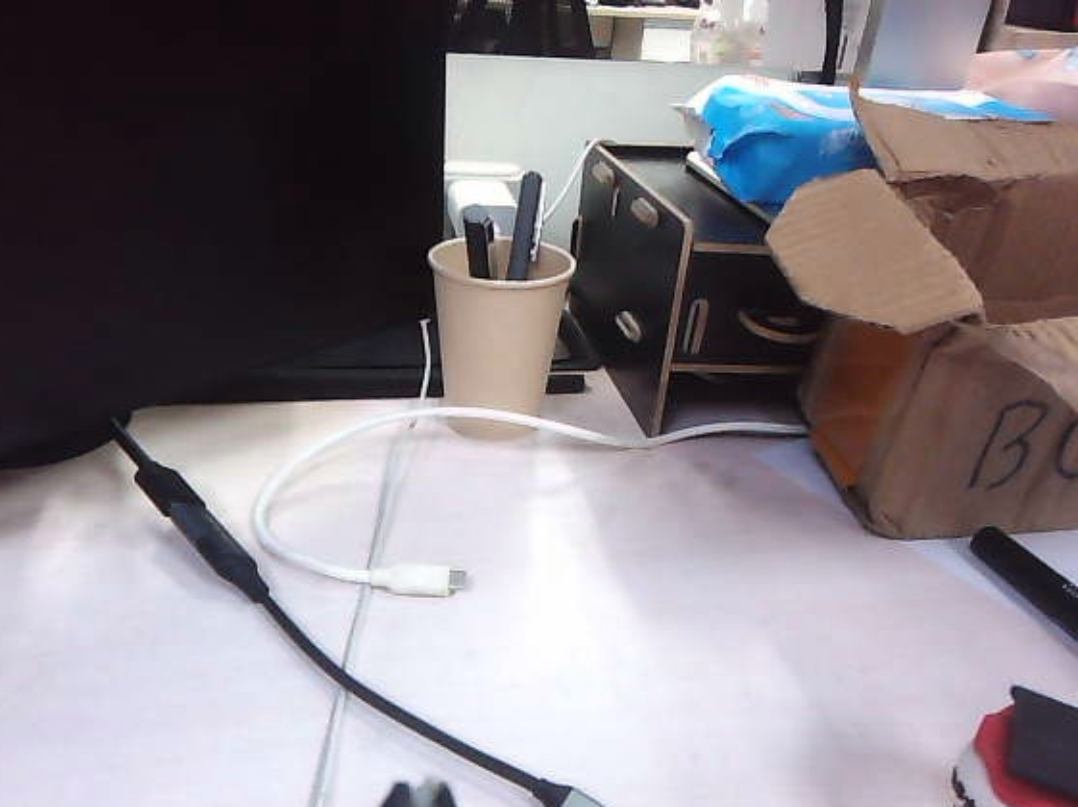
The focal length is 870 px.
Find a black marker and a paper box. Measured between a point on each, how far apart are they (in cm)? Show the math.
Black marker: pixel (1063, 604), depth: about 36.0 cm
Paper box: pixel (957, 385), depth: about 35.5 cm
Difference across the image: about 10.1 cm
Depth difference = 36.0 - 35.5 = 0.5 cm
Straight-line distance = sqrt(difference across the image^2 + depth difference^2) = sqrt(10.1^2 + 0.5^2) = 10.1 cm
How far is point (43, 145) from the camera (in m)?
0.306
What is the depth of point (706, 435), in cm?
49.1
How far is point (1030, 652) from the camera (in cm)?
34.9
